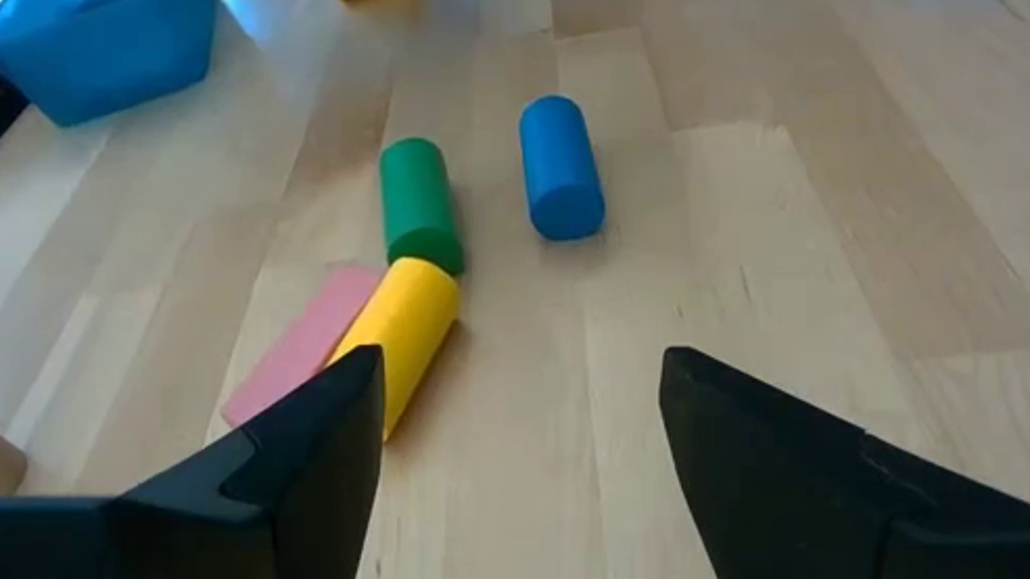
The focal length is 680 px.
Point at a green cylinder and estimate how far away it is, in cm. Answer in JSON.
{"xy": [420, 197], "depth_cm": 27.2}
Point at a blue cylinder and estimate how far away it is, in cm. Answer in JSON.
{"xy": [560, 168], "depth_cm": 26.3}
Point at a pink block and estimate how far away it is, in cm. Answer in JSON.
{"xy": [301, 352], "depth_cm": 24.8}
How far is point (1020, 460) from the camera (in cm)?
18.4
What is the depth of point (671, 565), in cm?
18.6
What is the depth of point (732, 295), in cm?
24.1
